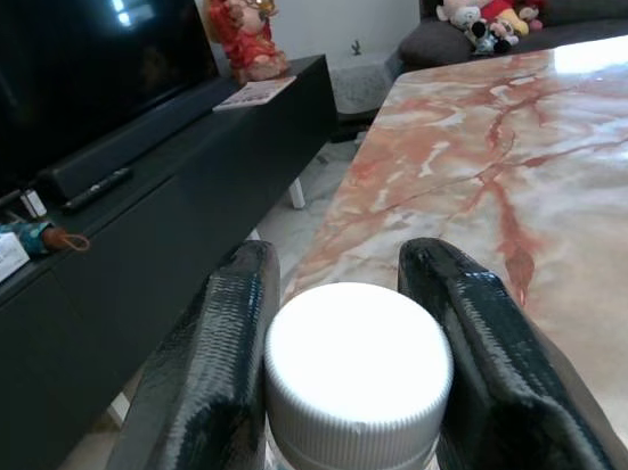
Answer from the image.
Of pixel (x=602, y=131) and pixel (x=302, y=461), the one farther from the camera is pixel (x=602, y=131).
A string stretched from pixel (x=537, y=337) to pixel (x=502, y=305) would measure 0.7 centimetres.
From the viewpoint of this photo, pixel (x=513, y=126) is 45.2 centimetres away.
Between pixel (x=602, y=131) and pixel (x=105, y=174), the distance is 86.2 centimetres.
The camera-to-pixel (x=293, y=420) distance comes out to 6.3 centimetres.
